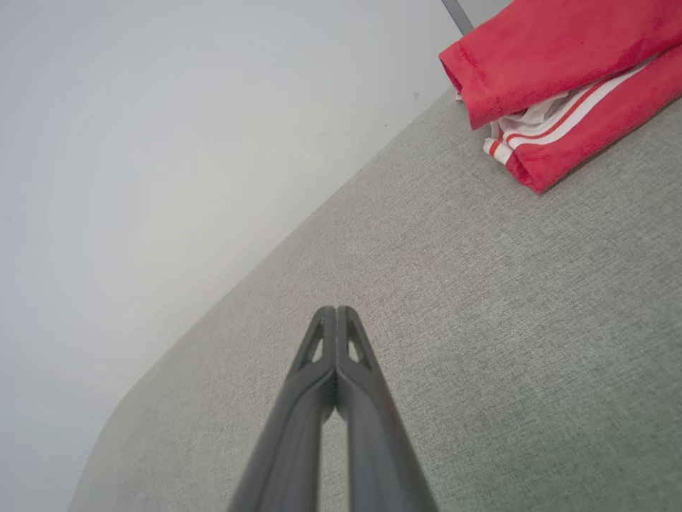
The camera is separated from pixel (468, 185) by 237 mm.
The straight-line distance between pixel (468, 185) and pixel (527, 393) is 139 mm.
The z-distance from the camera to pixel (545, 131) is 204 mm.
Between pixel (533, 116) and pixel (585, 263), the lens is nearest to pixel (585, 263).
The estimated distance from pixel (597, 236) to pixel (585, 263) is 15 mm.
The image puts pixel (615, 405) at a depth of 125 mm.
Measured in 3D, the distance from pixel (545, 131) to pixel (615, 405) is 150 mm.
